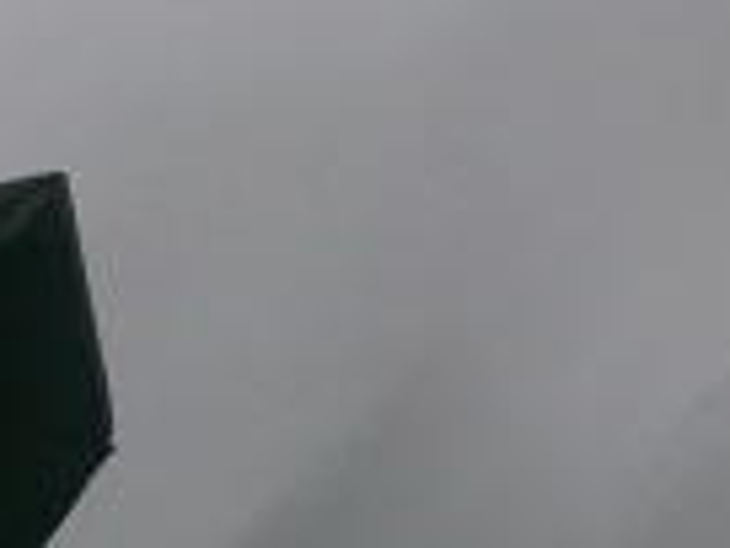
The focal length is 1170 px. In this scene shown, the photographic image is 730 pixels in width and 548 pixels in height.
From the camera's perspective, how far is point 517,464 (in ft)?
0.420

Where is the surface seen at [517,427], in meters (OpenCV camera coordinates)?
(0.017, 0.017, 0.130)

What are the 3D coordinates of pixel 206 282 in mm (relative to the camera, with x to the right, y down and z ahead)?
(-18, 1, 145)

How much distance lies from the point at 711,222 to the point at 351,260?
0.145 ft

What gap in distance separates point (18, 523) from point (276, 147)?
7.3 centimetres

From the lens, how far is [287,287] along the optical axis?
142 millimetres

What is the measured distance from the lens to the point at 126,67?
0.531 feet

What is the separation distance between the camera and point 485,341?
5.33 inches

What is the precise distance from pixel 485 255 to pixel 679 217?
24 millimetres

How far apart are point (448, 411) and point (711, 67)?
0.193 feet

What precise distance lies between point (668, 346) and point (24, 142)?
0.086m

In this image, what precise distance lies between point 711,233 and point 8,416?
8.5cm

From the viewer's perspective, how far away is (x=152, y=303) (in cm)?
14.4

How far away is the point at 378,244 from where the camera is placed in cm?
14.4

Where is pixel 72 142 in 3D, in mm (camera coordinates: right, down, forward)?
(-36, -17, 157)

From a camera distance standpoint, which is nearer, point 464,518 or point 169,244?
point 464,518

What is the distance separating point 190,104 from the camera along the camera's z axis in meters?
0.158

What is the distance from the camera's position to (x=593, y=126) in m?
0.148

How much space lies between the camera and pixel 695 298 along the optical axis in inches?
5.29
